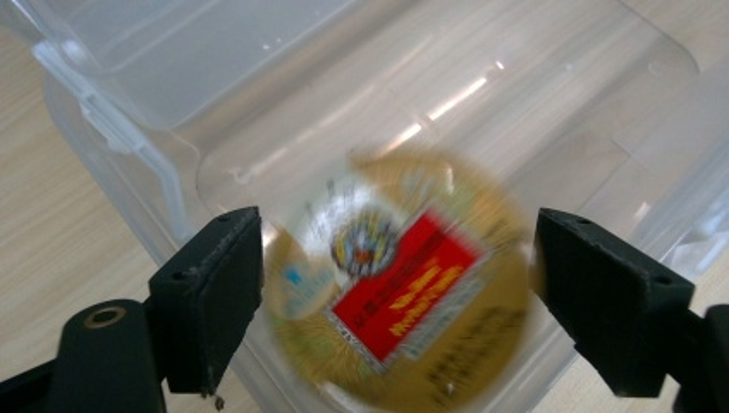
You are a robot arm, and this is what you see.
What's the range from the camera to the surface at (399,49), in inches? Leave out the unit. 9.9
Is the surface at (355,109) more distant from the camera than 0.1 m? Yep.
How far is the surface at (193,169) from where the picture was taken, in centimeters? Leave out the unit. 22.7
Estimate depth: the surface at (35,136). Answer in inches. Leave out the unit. 9.2
